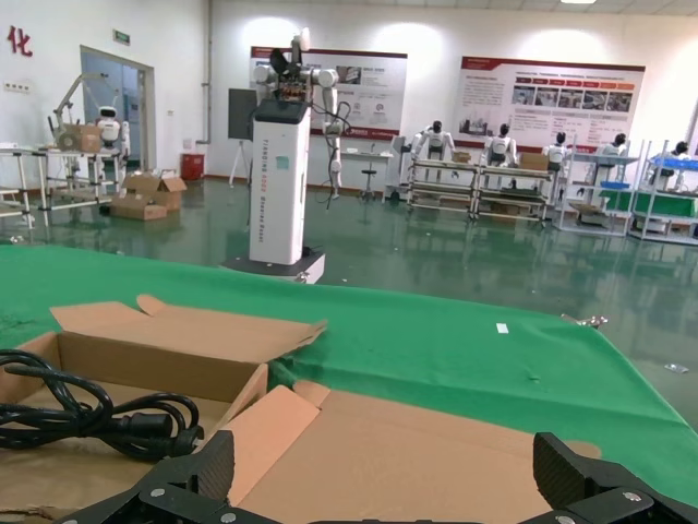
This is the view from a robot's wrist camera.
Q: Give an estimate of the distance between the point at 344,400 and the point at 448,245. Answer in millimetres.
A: Around 4222 millimetres, point to point.
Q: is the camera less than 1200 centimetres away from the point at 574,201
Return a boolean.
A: true
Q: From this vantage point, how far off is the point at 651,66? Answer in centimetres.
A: Close to 579.6 centimetres.
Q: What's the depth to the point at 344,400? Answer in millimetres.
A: Looks like 474 millimetres.
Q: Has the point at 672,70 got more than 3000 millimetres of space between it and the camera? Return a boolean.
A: true
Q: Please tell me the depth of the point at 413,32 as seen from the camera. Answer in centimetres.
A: Somewhere near 616.0 centimetres.
